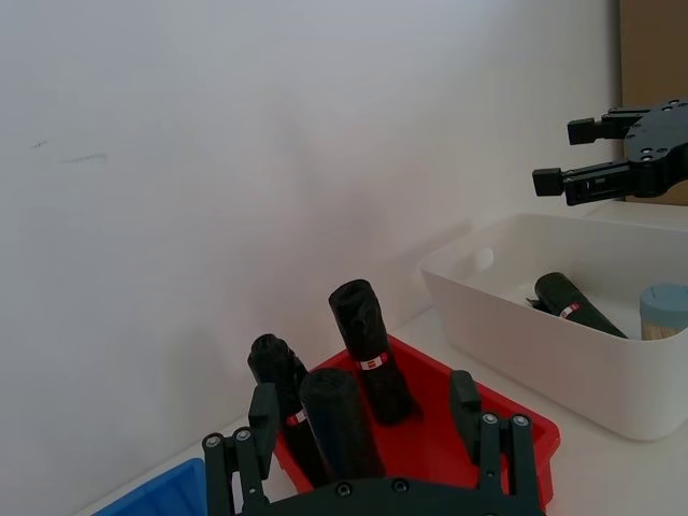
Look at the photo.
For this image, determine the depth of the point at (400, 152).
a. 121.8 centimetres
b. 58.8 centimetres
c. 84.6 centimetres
b. 58.8 centimetres
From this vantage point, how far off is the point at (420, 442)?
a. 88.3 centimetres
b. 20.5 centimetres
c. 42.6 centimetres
c. 42.6 centimetres
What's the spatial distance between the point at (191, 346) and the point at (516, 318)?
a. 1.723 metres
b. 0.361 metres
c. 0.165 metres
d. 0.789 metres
b. 0.361 metres
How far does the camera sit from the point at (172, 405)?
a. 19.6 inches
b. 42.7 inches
a. 19.6 inches
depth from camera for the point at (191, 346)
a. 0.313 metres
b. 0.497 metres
b. 0.497 metres
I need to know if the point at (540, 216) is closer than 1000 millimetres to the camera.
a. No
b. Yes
b. Yes
